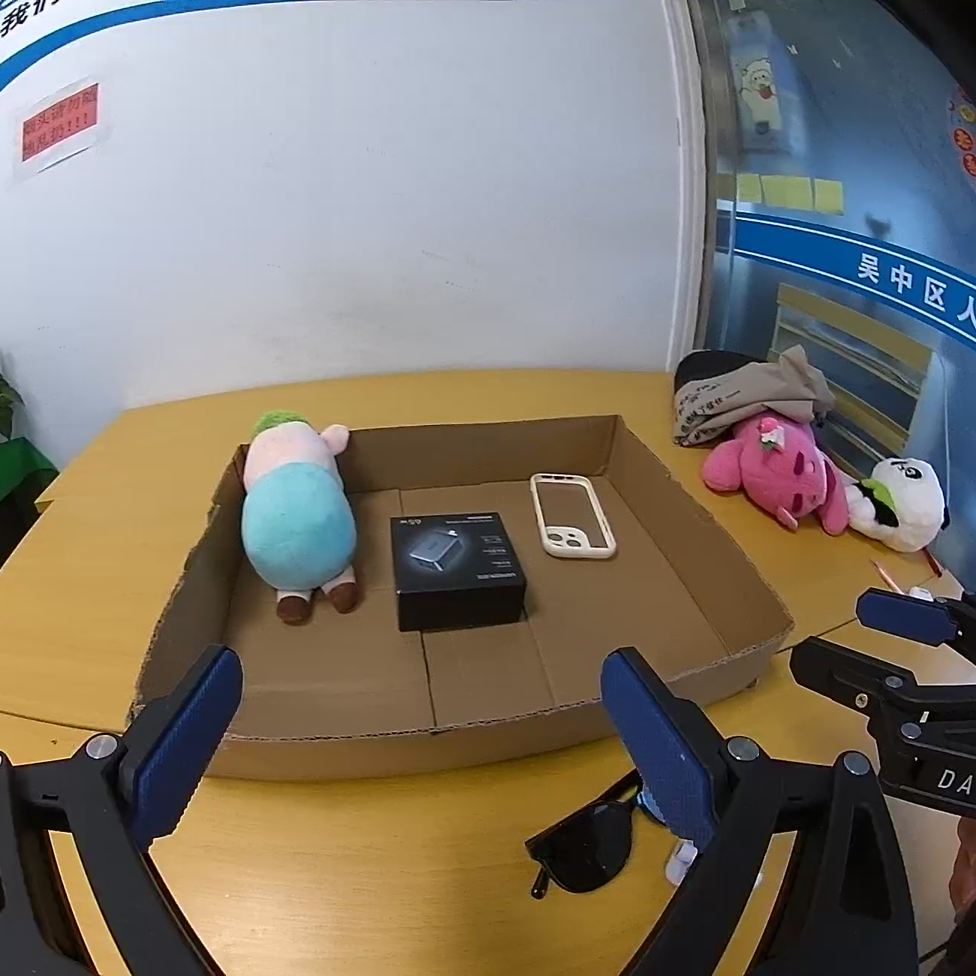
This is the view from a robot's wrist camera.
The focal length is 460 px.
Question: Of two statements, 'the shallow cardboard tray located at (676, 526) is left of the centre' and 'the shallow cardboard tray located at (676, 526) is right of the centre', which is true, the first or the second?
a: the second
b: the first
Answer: a

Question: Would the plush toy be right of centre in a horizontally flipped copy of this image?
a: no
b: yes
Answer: b

